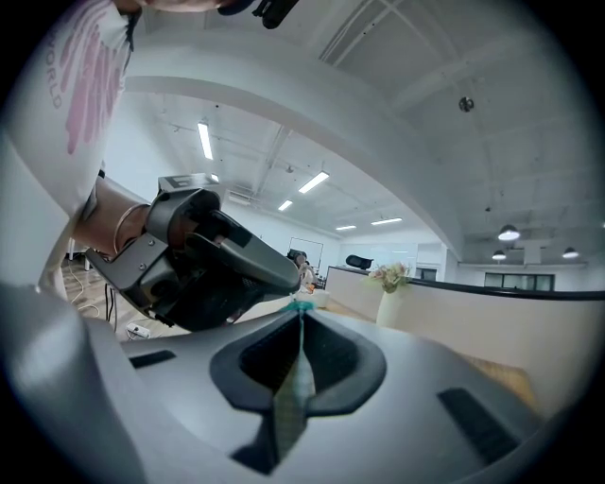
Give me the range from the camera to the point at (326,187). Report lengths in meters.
Roughly 4.17m.
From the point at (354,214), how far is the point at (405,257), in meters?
Around 2.42m, point to point.
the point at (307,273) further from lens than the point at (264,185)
no
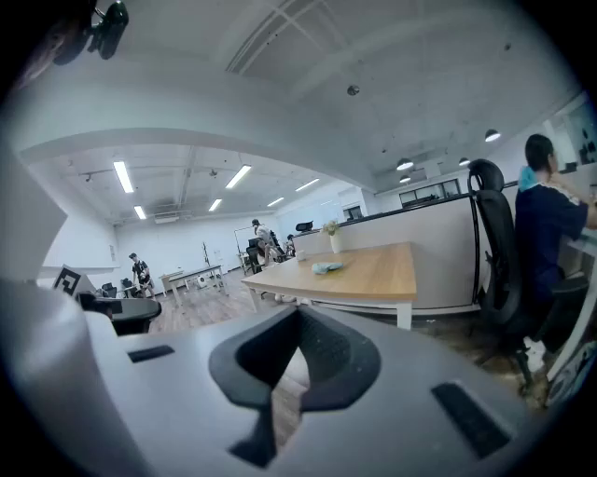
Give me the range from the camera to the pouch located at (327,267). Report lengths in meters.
Roughly 0.80m.
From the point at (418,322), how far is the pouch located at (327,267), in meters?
Around 1.19m, point to point.
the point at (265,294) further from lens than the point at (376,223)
yes
